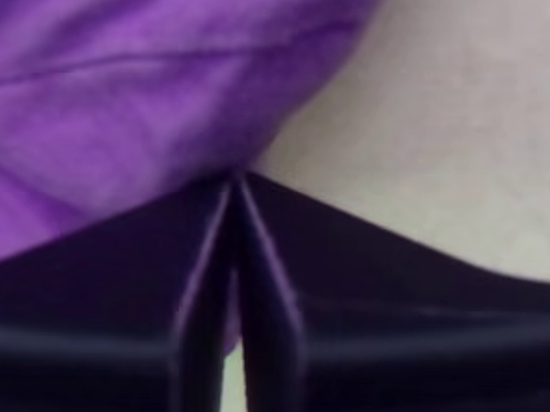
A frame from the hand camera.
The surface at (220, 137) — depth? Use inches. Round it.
Depth: 4 in.

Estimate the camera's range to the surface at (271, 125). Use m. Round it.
0.10 m.

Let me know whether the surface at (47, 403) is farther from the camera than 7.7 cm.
no

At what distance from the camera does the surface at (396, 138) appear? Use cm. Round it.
Approximately 11 cm.

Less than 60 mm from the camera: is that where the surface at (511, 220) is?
no

